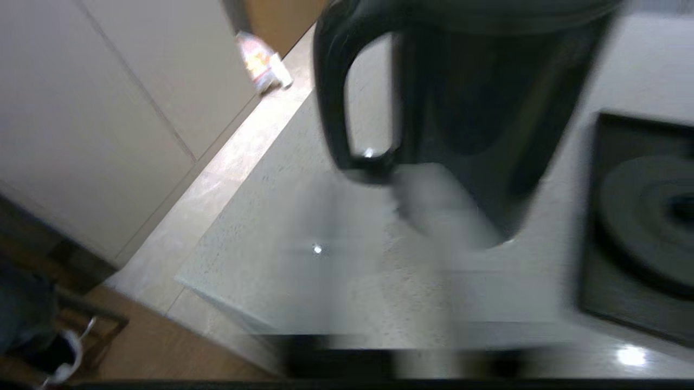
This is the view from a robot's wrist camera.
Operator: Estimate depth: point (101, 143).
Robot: About 1206 mm.
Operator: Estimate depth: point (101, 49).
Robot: About 1130 mm.
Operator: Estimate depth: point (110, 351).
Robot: About 1197 mm.
